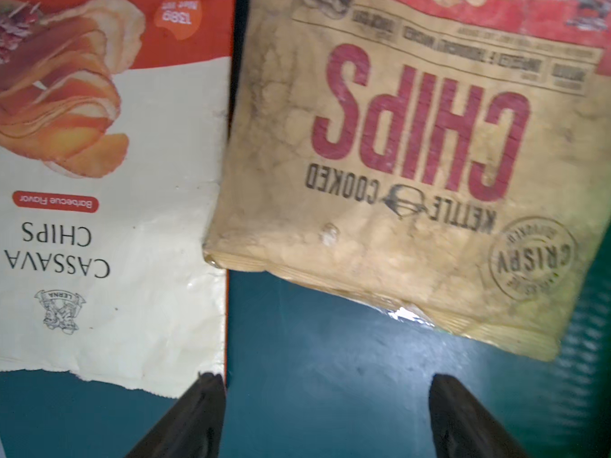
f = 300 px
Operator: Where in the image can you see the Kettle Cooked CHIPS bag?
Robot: x=414, y=169
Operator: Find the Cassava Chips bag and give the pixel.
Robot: x=77, y=240
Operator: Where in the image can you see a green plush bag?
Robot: Not in this picture
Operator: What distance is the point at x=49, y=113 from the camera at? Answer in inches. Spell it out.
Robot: Seven inches
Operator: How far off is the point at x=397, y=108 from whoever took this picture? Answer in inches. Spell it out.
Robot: Six inches
